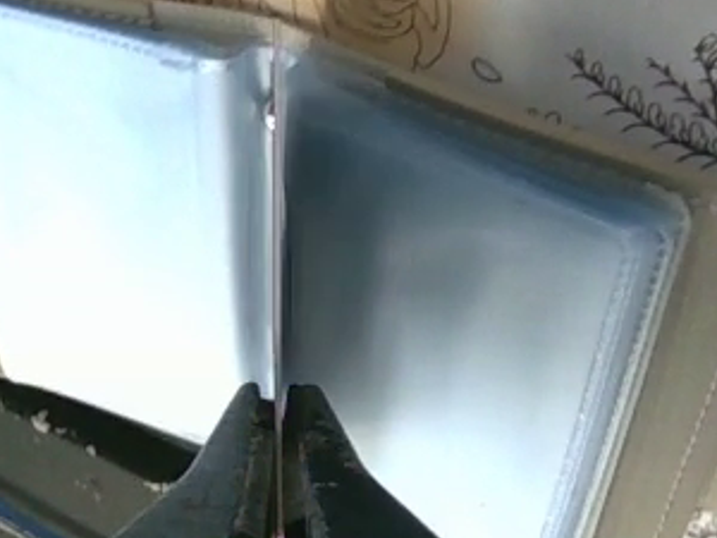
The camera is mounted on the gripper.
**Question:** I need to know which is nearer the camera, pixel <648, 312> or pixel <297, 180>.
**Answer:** Pixel <648, 312>

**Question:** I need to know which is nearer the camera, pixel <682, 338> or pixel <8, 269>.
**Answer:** Pixel <682, 338>

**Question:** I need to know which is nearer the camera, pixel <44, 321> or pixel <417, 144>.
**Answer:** Pixel <417, 144>

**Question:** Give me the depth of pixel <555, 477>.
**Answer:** About 16.1 centimetres

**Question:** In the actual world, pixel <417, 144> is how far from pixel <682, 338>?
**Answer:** About 4.4 centimetres

